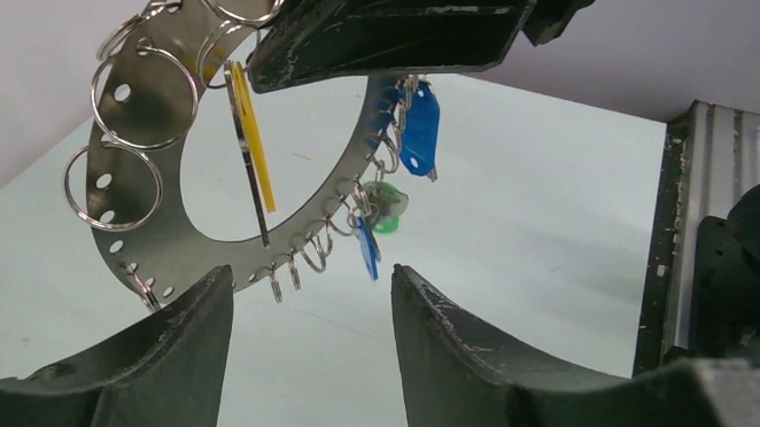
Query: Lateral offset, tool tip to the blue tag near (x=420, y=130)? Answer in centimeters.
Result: Roughly 4.5 cm right for the blue tag near (x=420, y=130).
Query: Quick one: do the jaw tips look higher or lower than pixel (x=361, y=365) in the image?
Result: In the image, the jaw tips appear higher than pixel (x=361, y=365).
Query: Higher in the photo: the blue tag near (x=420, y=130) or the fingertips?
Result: In the photo, the blue tag near (x=420, y=130) appears higher than the fingertips.
